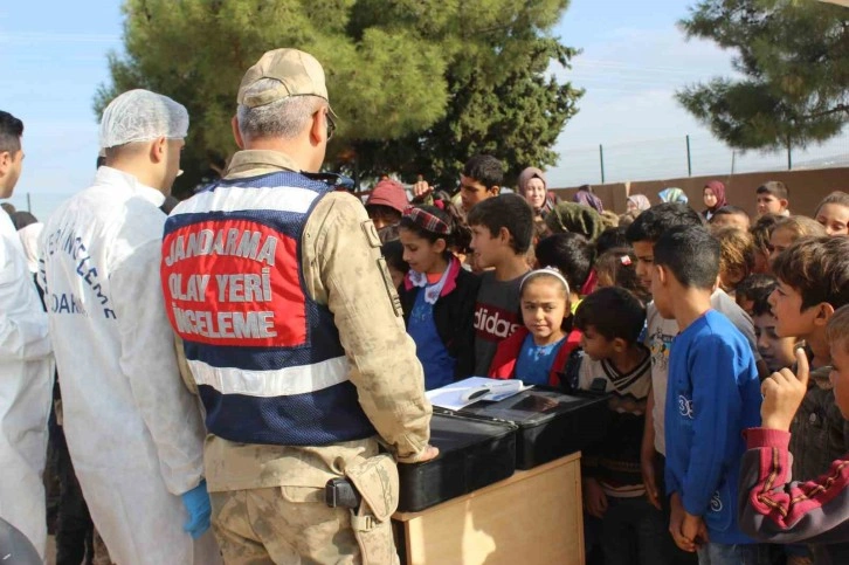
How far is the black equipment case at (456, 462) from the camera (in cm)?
255.1
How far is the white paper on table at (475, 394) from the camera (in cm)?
305.7
